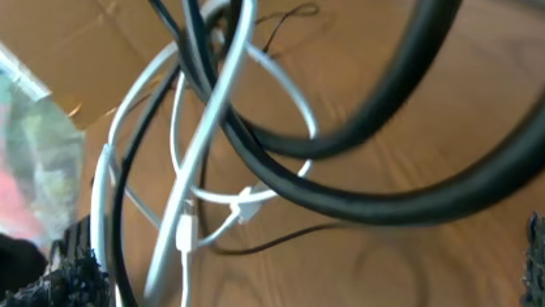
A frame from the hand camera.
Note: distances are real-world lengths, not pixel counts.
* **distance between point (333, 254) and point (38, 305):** 40 cm
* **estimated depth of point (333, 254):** 45 cm
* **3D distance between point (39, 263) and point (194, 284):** 17 cm
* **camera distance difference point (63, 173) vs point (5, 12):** 23 cm
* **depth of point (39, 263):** 48 cm
